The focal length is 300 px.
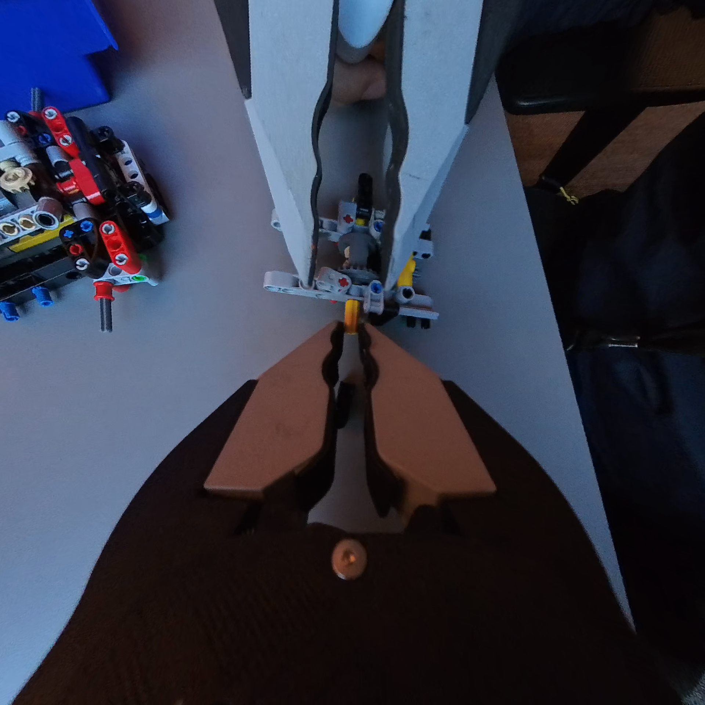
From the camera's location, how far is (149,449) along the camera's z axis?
14.1 centimetres

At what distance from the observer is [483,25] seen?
9.2 cm

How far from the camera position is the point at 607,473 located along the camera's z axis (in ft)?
0.77

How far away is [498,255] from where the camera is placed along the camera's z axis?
179mm

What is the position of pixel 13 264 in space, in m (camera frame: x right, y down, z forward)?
(-0.161, -0.042, 0.141)

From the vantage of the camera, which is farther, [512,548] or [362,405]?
[362,405]

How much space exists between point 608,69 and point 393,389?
1.171 feet

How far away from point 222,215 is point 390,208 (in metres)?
0.10

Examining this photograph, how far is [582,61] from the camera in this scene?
24.7 centimetres

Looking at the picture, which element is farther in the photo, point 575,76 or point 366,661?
point 575,76

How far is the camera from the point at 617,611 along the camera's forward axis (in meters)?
0.05

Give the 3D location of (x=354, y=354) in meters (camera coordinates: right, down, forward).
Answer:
(0.001, 0.001, 0.159)

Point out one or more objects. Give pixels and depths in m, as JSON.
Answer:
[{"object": "blue bin", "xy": [49, 49], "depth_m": 0.139}, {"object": "orange axle", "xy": [351, 316], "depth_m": 0.141}, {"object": "loose black pin", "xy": [345, 404], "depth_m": 0.148}, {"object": "dark bag", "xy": [629, 381], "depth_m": 0.198}, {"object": "assembly", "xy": [356, 244], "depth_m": 0.144}]

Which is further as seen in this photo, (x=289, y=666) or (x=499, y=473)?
(x=499, y=473)

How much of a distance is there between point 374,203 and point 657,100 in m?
0.30

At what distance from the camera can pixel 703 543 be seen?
21.7cm

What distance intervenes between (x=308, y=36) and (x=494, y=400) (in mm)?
170

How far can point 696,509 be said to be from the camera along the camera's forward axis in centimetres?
19.6
